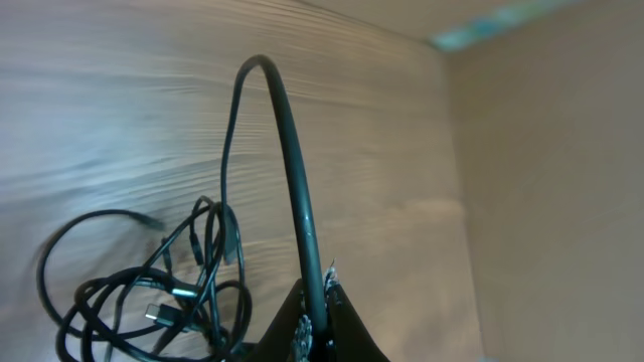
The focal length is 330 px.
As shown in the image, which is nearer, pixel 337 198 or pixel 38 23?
pixel 38 23

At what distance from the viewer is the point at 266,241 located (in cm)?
46.2

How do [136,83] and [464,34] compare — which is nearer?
[136,83]

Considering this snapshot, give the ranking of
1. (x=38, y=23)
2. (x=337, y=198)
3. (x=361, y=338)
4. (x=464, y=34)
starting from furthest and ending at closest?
(x=464, y=34), (x=337, y=198), (x=38, y=23), (x=361, y=338)

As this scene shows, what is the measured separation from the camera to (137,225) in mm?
359

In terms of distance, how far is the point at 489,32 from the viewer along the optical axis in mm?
753

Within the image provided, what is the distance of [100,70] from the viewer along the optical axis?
35.1 cm

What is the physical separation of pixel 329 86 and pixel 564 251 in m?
0.603

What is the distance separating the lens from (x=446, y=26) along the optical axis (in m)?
0.731

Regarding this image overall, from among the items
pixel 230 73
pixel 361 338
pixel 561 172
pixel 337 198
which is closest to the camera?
pixel 361 338

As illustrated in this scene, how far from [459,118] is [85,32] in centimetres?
76.9

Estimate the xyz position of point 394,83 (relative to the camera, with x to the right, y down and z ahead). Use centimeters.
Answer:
(15.4, -20.9, 70.2)

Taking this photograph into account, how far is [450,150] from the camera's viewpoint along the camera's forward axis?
2.717 ft

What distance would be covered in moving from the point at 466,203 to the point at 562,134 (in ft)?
0.855

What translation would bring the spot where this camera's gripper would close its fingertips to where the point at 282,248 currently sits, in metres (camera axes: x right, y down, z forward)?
(-0.059, 0.065, 0.382)

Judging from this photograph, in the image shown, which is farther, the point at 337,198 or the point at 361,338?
the point at 337,198

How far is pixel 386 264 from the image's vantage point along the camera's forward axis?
62.4 cm

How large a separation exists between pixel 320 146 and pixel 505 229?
1.708 ft

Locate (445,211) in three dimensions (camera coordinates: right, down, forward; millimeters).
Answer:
(291, 73, 779)

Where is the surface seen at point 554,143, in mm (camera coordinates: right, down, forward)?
(487, -80, 681)

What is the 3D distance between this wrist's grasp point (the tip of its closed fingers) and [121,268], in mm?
335

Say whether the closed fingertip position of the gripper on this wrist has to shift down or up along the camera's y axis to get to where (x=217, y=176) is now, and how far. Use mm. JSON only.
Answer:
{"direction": "up", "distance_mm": 40}

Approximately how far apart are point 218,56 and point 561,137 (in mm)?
681

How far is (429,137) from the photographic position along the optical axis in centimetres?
76.7

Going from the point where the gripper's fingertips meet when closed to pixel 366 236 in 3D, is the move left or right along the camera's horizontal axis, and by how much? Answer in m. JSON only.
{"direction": "right", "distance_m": 0.080}

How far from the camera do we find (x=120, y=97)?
36.1 cm

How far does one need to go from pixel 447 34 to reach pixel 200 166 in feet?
2.186
